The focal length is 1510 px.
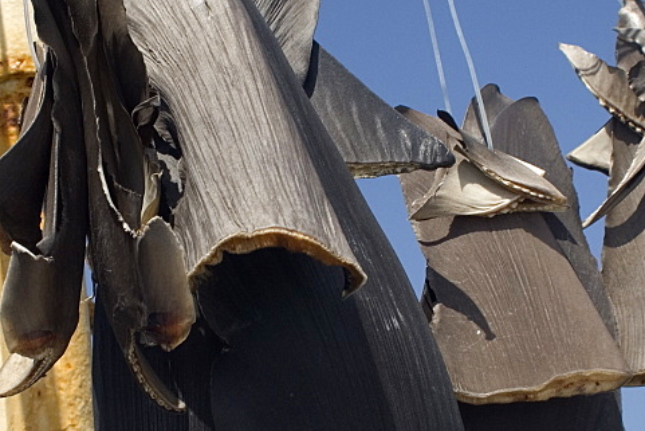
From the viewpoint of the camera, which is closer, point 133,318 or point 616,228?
point 133,318

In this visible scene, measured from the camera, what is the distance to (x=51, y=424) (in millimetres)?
1466

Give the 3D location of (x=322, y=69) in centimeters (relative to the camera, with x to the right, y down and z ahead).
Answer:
(0, -14, 142)

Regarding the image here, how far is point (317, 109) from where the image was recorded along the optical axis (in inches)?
53.7

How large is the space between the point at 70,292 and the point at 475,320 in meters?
0.45

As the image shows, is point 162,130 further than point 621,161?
No

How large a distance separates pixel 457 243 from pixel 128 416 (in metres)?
0.41

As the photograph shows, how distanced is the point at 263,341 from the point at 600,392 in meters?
0.41

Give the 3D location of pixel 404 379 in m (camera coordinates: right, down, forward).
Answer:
(0.06, 0.13, 1.19)

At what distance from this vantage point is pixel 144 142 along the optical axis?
1152 mm

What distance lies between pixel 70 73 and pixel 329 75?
0.34m

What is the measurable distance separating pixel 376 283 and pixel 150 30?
0.28m

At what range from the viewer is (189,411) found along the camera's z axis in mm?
1211

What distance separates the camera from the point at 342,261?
1.07 m

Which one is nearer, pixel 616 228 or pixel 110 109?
pixel 110 109

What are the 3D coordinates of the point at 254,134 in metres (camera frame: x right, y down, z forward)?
(-0.05, -0.06, 1.13)

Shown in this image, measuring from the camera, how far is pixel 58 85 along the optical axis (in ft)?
3.72

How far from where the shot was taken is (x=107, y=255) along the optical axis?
1.11 meters

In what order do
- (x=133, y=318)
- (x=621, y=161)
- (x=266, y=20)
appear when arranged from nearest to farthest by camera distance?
(x=133, y=318)
(x=266, y=20)
(x=621, y=161)

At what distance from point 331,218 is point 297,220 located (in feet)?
0.13

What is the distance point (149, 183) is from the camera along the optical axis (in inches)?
44.1

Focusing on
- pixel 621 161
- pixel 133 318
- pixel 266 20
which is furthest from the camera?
pixel 621 161

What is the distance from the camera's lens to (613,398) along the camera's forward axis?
4.81 ft
